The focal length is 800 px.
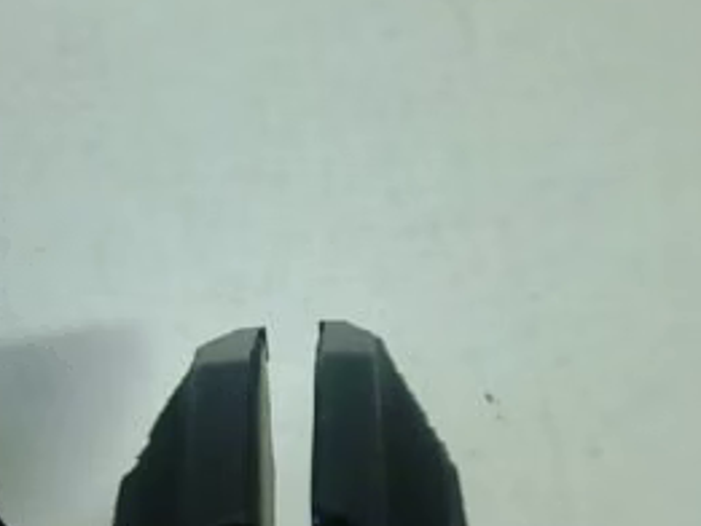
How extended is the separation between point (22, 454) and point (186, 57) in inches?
3.18

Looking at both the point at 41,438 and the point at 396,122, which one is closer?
the point at 41,438

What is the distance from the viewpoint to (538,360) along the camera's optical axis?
0.667ft

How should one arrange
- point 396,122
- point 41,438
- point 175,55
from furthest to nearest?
point 396,122 → point 175,55 → point 41,438

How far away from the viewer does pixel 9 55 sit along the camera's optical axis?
0.455 ft

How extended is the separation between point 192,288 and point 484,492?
8.9cm

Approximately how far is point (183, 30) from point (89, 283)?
0.053 metres

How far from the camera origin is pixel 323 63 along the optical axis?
176mm

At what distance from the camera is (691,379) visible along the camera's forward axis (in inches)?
9.34

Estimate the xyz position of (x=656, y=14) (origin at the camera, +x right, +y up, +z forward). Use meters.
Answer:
(0.085, 0.068, 0.243)

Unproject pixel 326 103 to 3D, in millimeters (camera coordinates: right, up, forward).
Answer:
(-5, 33, 175)

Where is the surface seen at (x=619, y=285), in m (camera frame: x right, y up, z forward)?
(0.072, -0.007, 0.223)

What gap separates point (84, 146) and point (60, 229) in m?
0.016

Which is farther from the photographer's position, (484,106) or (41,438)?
(484,106)

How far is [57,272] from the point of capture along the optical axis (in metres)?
0.138

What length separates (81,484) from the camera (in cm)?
13.5

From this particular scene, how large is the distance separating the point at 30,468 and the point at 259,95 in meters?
0.086

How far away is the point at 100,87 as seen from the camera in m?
0.147

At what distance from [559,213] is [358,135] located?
6.3cm

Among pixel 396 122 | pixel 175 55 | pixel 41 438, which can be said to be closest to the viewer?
pixel 41 438

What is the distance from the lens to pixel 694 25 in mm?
252

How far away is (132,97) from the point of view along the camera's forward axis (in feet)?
0.495
